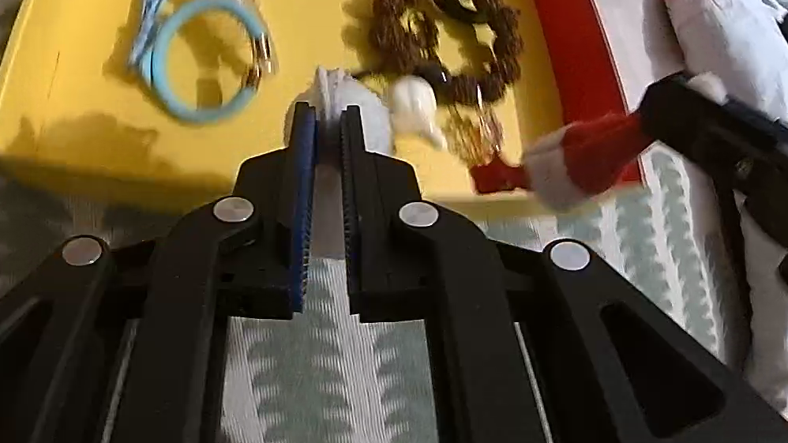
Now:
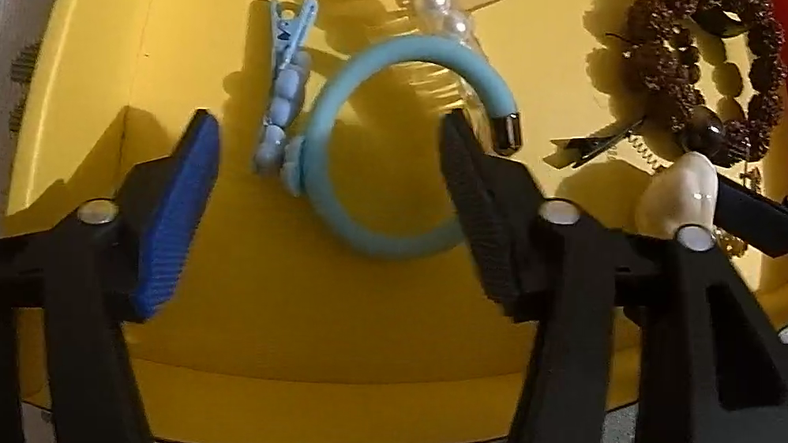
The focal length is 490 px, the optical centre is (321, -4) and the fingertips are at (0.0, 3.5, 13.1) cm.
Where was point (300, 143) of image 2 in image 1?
[151, 55]
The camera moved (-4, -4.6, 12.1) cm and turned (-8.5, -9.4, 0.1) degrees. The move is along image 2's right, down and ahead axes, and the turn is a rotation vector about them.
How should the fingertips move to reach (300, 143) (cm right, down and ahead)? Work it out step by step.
Match in image 1: (151, 55)
Lens distortion: small
Corrected for the turn = (151, 55) rotated by (8.5, 9.4, -0.1) degrees = (238, -19)
Disparity in y = -19 - 143 = -162 px
Pixels from centre = -19 - (-4) = -15 px
Depth = (focal length * move down - pixels from centre * move ahead) / disparity = (490 * (-4.6) - (-15) * 12.1) / (-162) = (-2254 - (-181.5)) / (-162) = -2072.5 / (-162) = 12.8 cm
Right of the camera: about -0.6 cm
Down from the camera: about 4.0 cm
Offset = (right, down, depth) - fingertips = (-0.6, 4.0, 12.8) - (0.0, 3.5, 13.1) = (-0.6, 0.5, -0.3) cm
Would closing now pinch that exact spot? yes
